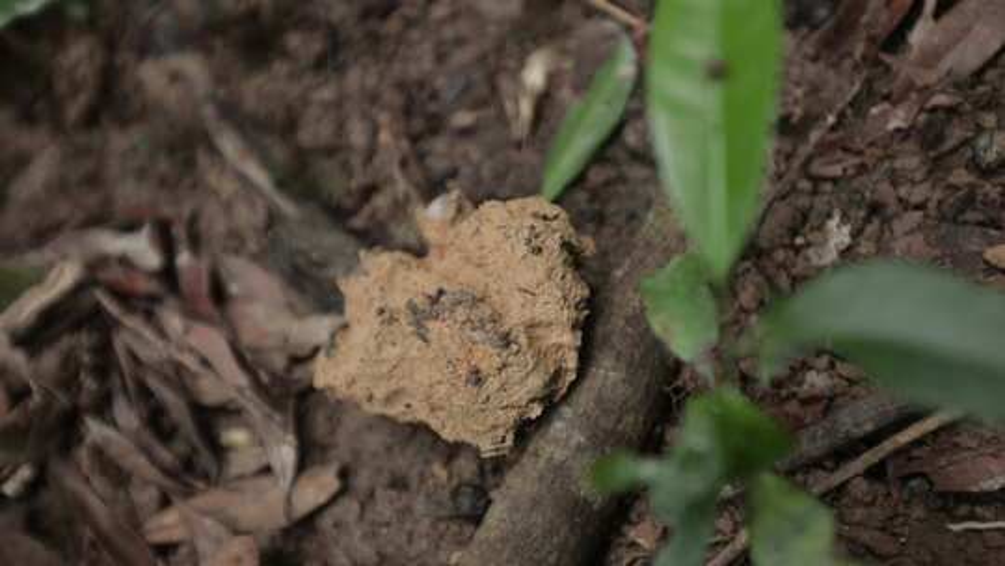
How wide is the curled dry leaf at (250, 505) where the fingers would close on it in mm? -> 17
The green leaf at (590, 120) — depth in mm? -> 465
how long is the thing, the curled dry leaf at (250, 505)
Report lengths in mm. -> 64
